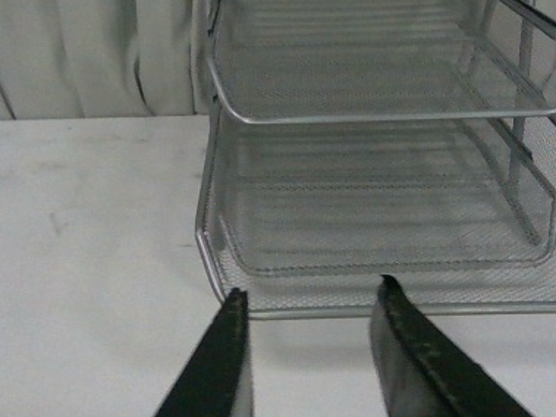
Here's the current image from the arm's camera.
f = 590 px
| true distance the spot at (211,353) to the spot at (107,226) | 19.8in |
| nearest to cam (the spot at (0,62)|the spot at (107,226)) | the spot at (107,226) |
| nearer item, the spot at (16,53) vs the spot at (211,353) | the spot at (211,353) |
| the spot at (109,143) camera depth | 27.1in |
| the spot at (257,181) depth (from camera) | 24.4in |
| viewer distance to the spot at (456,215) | 22.6in |
